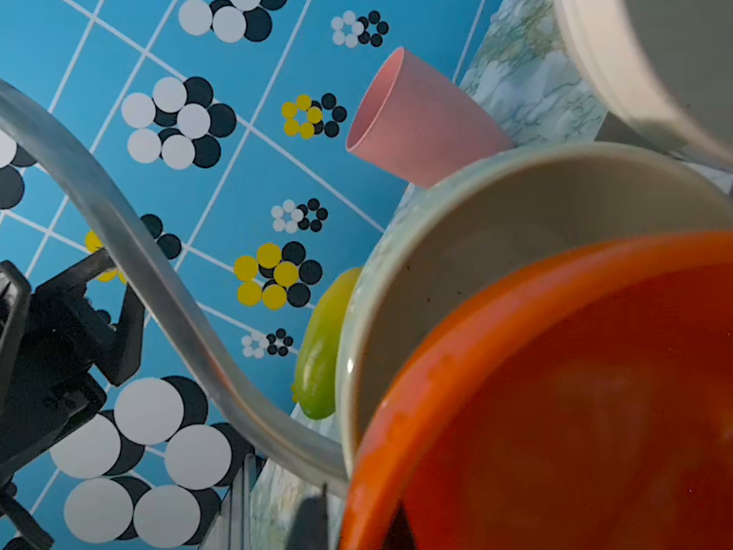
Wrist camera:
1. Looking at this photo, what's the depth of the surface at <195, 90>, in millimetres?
It's about 608 mm away.
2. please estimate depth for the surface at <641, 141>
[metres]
It's about 0.162 m away.
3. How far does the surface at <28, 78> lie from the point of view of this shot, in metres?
Depth: 0.570 m.
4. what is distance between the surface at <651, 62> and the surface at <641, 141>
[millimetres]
My estimate is 34 mm.
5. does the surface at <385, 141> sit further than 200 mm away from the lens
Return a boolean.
True
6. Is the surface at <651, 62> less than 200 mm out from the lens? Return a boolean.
True
